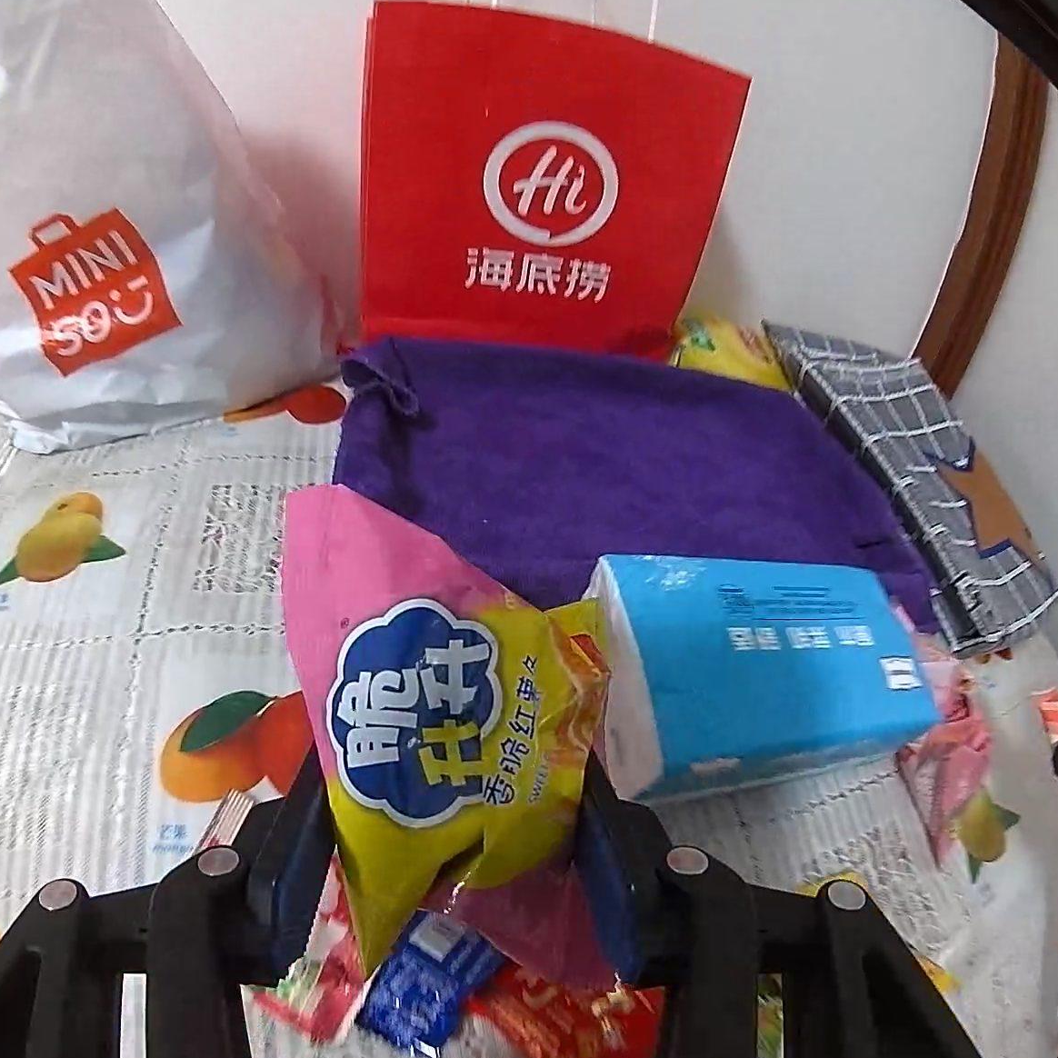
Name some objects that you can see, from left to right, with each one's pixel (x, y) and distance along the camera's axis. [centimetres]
- red snack packet: [322, 993]; 13.4 cm
- purple cloth: [534, 465]; 31.6 cm
- yellow snack bag: [708, 343]; 38.3 cm
- blue box: [727, 674]; 17.0 cm

